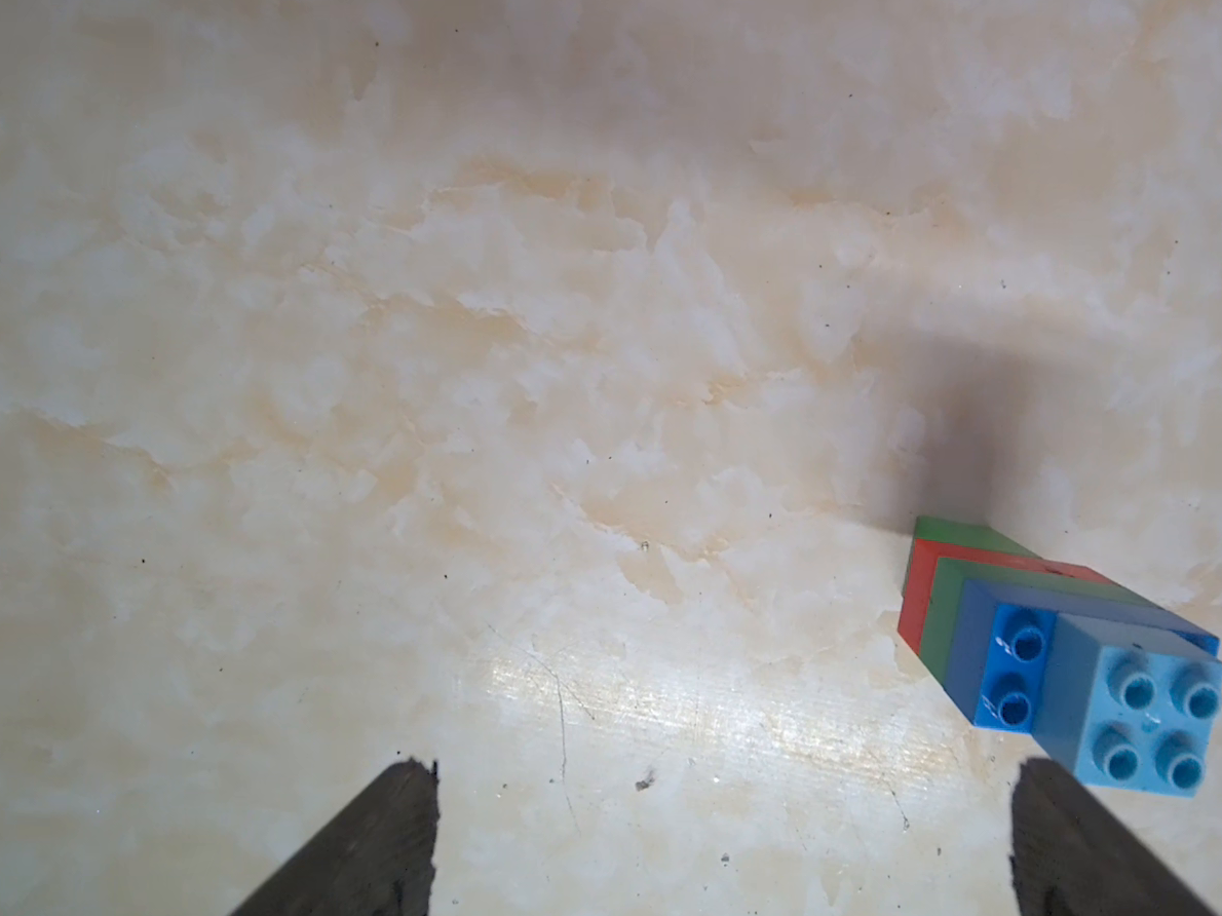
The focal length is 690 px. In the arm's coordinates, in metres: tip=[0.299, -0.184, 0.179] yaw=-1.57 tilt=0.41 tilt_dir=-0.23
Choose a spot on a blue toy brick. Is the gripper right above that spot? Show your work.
Blue toy brick: at (1129, 708)
Spot straight below the gripper: (667, 532)
Offset right in the image: about 0.099 m
Offset up in the image: about -0.014 m
Image right, in the arm's axes = (cos(yaw), sin(yaw)) = (cos(-1.57), sin(-1.57)) = (0.001, -1.000)
Image up, in the arm's axes = (-sin(yaw), cos(yaw)) = (1.000, 0.001)
Move = offset right * image right + offset up * image up = 0.099 * (0.001, -1.000) + (-0.014) * (1.000, 0.001) = (-0.014, -0.099) m
Goal = tip + move = (0.299, -0.184) + (-0.014, -0.099) = (0.285, -0.283) m
Length of the move = sqrt((-0.014)^2 + (-0.099)^2) = 0.100 m
Lined up (within 0.02 m)? 0.100 >= 0.02, so no
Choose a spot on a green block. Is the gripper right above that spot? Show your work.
Green block: at (937, 639)
Spot straight below the gripper: (667, 532)
Offset right in the image: about 0.078 m
Offset up in the image: about -0.018 m
Image right, in the arm's axes = (cos(yaw), sin(yaw)) = (cos(-1.57), sin(-1.57)) = (0.001, -1.000)
Image up, in the arm's axes = (-sin(yaw), cos(yaw)) = (1.000, 0.001)
Move = offset right * image right + offset up * image up = 0.078 * (0.001, -1.000) + (-0.018) * (1.000, 0.001) = (-0.018, -0.078) m
Goal = tip + move = (0.299, -0.184) + (-0.018, -0.078) = (0.281, -0.262) m
Length of the move = sqrt((-0.018)^2 + (-0.078)^2) = 0.080 m
Lined up (within 0.02 m)? 0.080 >= 0.02, so no
